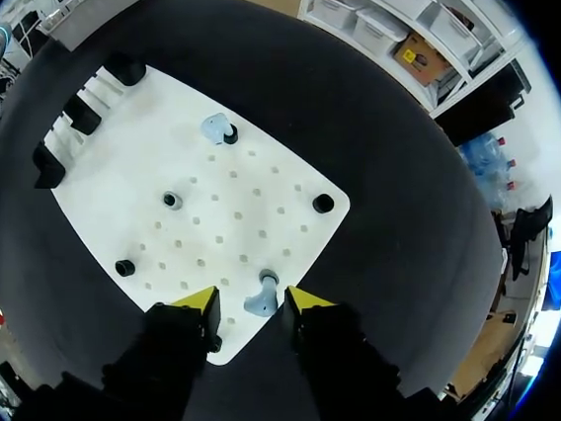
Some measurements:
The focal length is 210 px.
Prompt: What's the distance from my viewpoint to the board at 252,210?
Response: about 135 millimetres

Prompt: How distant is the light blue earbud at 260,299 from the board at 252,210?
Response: about 59 millimetres

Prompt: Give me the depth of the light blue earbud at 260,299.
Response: about 99 millimetres

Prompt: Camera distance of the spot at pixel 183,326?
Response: about 64 millimetres

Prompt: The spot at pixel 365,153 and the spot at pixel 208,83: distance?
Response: about 147 millimetres

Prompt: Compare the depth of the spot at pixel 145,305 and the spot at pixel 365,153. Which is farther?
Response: the spot at pixel 365,153

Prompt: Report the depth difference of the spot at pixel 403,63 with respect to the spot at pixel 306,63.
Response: about 815 millimetres

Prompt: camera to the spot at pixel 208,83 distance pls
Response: about 150 millimetres

